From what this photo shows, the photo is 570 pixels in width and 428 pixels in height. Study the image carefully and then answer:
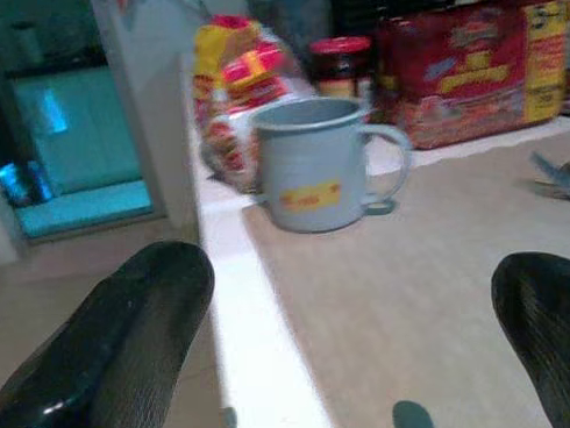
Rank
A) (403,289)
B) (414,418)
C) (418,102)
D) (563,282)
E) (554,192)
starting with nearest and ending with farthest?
(563,282), (414,418), (403,289), (554,192), (418,102)

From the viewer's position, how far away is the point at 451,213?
0.34 metres

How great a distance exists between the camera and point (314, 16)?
508 mm

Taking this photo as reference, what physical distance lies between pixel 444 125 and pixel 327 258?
0.749ft

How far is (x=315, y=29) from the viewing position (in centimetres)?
51.1

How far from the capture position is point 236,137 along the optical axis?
1.323 feet

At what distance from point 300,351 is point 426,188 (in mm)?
204

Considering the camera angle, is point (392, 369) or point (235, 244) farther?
point (235, 244)

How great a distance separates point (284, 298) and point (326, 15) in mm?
360

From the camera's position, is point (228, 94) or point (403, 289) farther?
point (228, 94)

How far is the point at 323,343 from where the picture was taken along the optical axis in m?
0.24

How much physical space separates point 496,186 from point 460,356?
0.20 m

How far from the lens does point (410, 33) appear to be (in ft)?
1.40

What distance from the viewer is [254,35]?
40.7 centimetres

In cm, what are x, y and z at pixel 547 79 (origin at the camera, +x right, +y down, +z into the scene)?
(26.4, -13.5, 46.0)

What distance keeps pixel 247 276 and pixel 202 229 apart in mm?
90

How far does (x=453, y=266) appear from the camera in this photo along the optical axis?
277 mm

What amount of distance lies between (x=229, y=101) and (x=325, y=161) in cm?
12.9

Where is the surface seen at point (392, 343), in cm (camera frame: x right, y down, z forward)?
(5.2, 6.3, 22.8)

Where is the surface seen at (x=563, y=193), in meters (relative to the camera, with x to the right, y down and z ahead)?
(0.206, -0.015, 0.338)

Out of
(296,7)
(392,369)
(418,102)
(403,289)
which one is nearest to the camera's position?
(392,369)

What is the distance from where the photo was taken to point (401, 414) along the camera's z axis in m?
0.19

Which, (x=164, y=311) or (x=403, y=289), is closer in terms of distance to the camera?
(x=164, y=311)
